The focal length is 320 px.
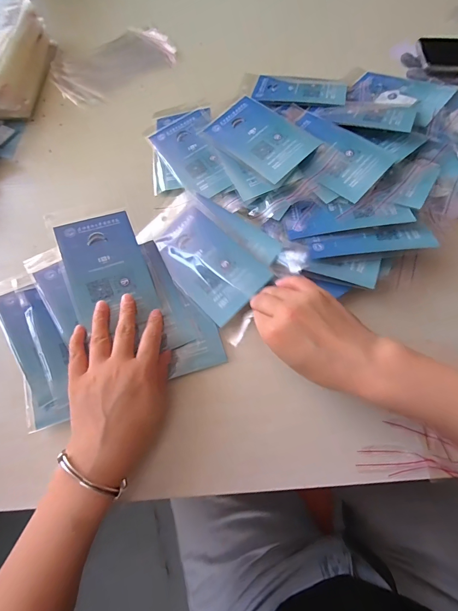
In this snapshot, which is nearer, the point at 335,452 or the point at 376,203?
the point at 335,452

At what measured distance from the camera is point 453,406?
0.220m

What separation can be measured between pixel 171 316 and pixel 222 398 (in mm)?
102

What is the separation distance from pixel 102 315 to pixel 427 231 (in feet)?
1.155

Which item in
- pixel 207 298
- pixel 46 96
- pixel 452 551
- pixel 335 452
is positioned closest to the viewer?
pixel 335 452

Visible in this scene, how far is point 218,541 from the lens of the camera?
1.450 ft

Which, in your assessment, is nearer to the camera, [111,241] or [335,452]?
[335,452]

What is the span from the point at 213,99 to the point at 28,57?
0.302 metres

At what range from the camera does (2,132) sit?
48.6cm

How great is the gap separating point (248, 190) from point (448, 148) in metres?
0.258

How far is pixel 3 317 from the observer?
338 mm

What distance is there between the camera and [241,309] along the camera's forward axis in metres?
0.344

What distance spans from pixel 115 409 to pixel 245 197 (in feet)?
0.898

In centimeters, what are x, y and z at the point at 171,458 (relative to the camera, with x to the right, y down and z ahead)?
(-5.3, 14.1, 29.9)

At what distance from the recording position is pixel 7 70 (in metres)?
0.463

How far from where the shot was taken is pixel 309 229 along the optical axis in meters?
0.366

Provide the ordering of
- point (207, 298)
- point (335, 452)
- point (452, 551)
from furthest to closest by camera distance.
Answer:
point (452, 551), point (207, 298), point (335, 452)

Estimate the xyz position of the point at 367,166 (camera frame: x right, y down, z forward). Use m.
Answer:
(0.161, -0.162, 0.377)

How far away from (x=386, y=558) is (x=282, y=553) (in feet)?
0.417

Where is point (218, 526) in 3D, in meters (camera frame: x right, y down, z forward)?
(-0.015, 0.308, 0.452)

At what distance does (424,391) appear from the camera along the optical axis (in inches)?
8.95

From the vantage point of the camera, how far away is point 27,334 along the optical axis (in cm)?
33.0

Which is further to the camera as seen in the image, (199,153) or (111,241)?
(199,153)
